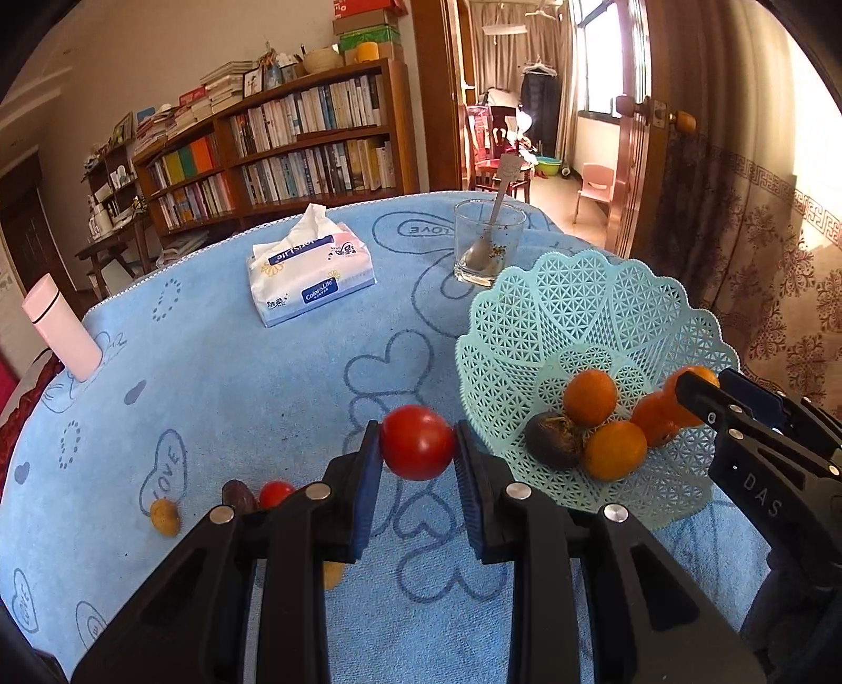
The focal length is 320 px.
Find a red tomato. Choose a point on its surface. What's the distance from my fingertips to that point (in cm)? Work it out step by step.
Where the fingertips would meet: pixel (416, 431), depth: about 13.1 cm
Red tomato: pixel (417, 442), depth: about 10.4 cm
Ahead = object depth - fingertip depth = 10.4 - 13.1 = -2.7 cm
Right of the fingertips: about 0.0 cm
Down from the fingertips: about -0.3 cm
Straight-line distance = sqrt(ahead^2 + right^2 + down^2) = sqrt((-2.7)^2 + 0.0^2 + (-0.3)^2) = 2.7 cm
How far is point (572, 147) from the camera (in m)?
3.381
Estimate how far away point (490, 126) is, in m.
2.331
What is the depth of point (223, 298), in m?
0.348
